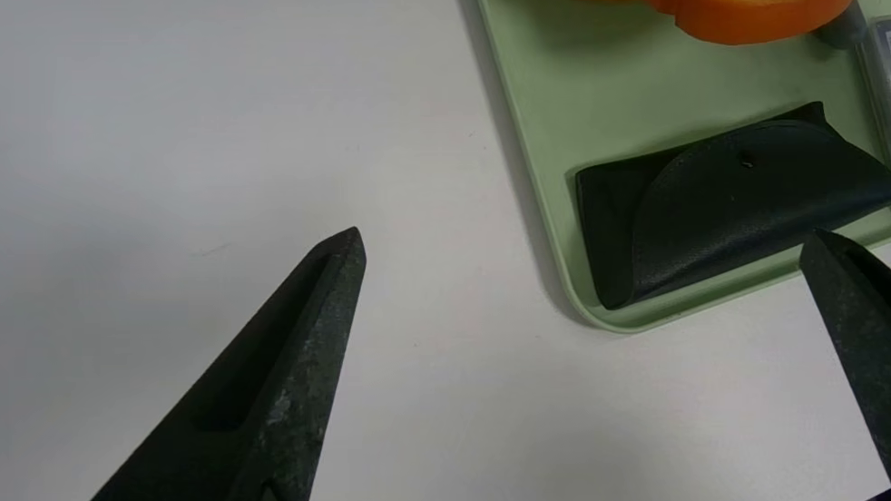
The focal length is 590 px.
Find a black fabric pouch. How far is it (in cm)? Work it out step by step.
Pixel: (695, 207)
Opposite edges: (715, 136), (755, 260)
Size in the image = √((755 - 715)² + (260 - 136)²) = 130 px
True size ≈ 6.5 cm
Depth = focal length × true size / size in the image = 590 × 6.5 / 130 = 29.5 cm
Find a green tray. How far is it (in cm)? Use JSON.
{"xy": [622, 89], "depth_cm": 31.5}
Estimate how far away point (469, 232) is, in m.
0.290
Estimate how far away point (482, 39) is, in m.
0.299
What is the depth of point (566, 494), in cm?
29.2
